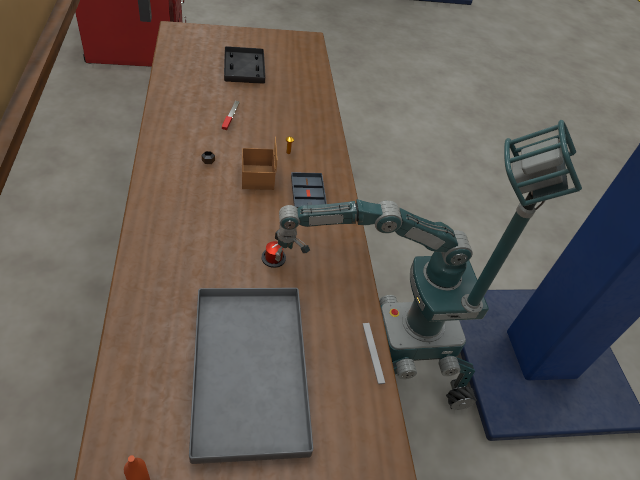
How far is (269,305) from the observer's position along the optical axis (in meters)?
1.977

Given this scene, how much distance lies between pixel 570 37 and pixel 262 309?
551.5cm

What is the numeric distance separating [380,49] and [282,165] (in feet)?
10.426

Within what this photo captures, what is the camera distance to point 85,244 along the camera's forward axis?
10.542 ft

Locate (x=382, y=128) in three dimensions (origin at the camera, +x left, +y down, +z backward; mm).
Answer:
(-503, -897, -4365)

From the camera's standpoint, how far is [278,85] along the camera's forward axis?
2.942m

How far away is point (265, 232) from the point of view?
2.219 meters

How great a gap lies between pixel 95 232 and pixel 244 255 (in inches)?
62.02

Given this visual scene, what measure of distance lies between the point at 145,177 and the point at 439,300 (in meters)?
1.349

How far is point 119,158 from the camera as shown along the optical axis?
3.742 meters

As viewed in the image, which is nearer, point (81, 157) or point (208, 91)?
point (208, 91)

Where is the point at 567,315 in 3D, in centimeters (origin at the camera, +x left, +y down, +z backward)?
(-115.8, 35.3, -253.9)

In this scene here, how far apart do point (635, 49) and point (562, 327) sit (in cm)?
477.2

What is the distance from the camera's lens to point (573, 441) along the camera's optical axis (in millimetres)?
2774

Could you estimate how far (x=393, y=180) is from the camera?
3.955m

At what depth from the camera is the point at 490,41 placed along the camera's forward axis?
18.434 ft

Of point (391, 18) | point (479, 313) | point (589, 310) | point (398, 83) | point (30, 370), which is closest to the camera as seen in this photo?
point (479, 313)

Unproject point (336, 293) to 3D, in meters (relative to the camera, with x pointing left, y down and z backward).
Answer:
(-0.063, 0.203, -2.059)

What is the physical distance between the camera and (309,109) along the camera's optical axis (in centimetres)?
283.0

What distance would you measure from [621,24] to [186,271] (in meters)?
6.440

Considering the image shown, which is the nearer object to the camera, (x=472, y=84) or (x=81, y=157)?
(x=81, y=157)

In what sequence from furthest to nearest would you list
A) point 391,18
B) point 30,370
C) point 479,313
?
point 391,18
point 30,370
point 479,313

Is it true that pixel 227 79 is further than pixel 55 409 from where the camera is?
Yes
